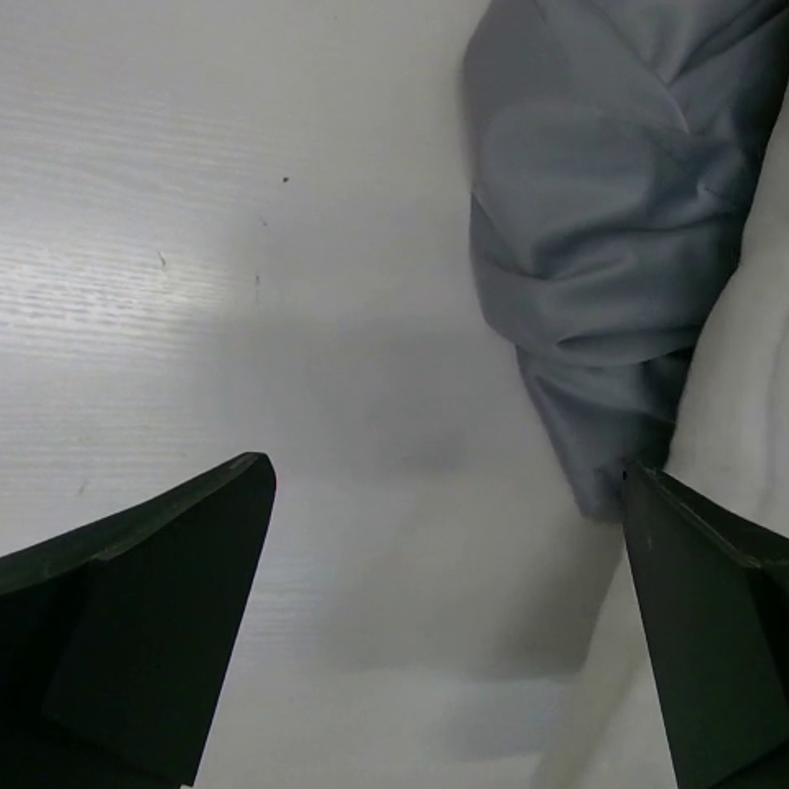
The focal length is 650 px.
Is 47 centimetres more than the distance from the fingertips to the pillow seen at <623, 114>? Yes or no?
Yes.

